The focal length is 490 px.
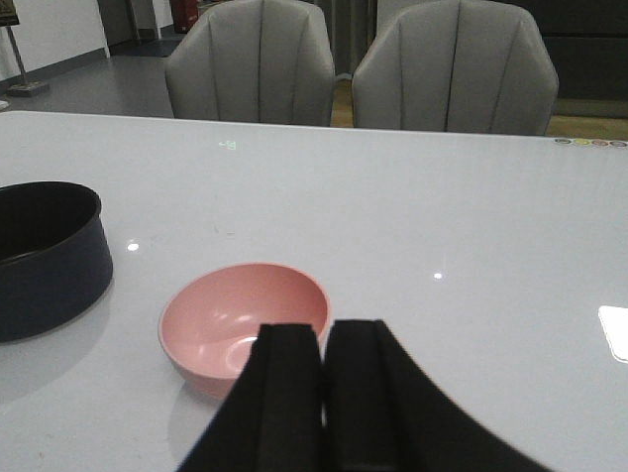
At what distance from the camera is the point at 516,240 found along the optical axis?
56.6cm

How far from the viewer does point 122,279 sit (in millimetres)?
523

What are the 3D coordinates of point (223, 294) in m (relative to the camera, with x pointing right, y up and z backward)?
(-0.080, -0.051, -0.431)

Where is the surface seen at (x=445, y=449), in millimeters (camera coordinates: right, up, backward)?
(19, -30, -71)

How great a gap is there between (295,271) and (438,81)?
966mm

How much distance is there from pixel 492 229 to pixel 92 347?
1.480 feet

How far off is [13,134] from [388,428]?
1050 mm

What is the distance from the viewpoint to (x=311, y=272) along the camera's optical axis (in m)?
0.525

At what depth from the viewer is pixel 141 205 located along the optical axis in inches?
26.21

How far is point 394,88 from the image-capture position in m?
1.221

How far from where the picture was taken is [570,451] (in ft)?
1.123

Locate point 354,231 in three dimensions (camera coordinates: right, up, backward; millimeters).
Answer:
(49, 5, -593)

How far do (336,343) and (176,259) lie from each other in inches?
18.92

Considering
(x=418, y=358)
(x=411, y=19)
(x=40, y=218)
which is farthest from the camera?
(x=411, y=19)

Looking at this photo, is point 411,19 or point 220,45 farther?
point 220,45

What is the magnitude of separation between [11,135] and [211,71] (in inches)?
22.92

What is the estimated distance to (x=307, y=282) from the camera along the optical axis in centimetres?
41.7

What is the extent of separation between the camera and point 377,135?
0.866 m

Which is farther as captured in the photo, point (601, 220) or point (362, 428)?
point (601, 220)

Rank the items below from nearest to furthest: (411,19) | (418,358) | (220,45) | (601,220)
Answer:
1. (418,358)
2. (601,220)
3. (411,19)
4. (220,45)

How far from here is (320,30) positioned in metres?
1.263

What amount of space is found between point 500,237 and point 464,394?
0.245m
